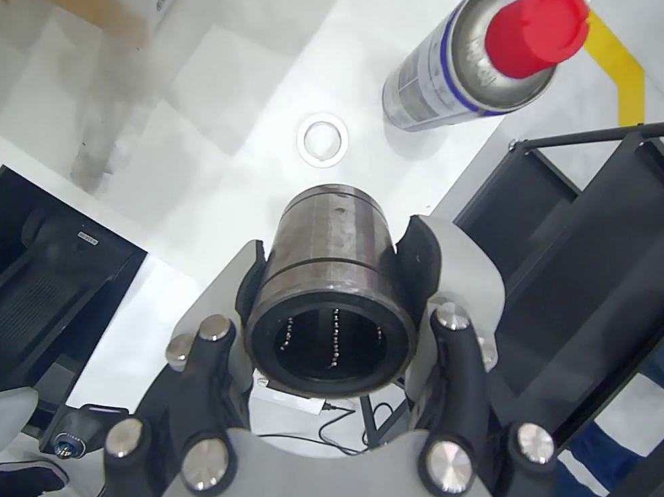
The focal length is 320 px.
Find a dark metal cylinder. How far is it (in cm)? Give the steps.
Position in the image: (328, 297)
Edge pixels: (264, 271), (413, 320)
Apparent size = √((413 − 264)² + (320 − 271)²) = 157 px
Physical size ≈ 4.7 cm
Depth = focal length × physical size / apparent size = 320 × 4.7 / 157 = 9.6 cm
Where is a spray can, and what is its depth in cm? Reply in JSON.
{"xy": [467, 77], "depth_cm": 15.2}
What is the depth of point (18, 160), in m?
0.293
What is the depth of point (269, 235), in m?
0.335
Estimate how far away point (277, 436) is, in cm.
110.4
